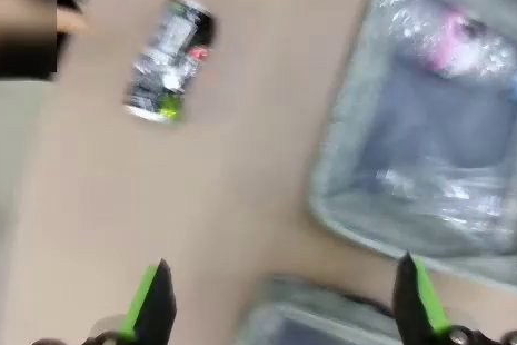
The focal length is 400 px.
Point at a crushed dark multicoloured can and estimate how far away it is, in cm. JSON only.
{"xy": [169, 58], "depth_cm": 34.2}
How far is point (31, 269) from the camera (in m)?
0.404
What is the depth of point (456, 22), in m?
0.303
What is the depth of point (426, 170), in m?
0.352
